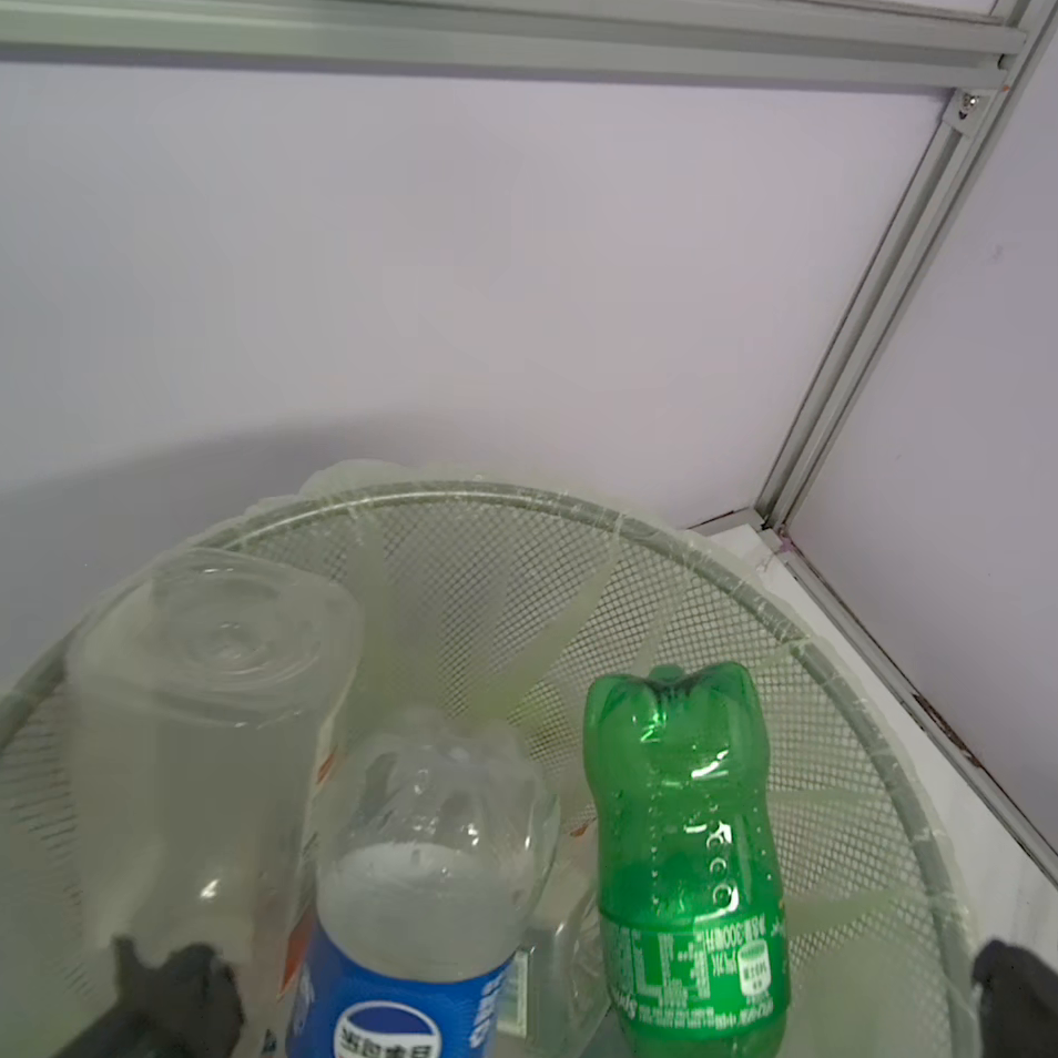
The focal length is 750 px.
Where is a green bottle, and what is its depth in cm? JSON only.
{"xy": [692, 928], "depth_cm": 22.2}
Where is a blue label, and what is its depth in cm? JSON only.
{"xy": [390, 1019], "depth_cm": 17.1}
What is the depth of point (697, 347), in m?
0.55
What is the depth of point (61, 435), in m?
0.34
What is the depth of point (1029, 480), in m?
0.57
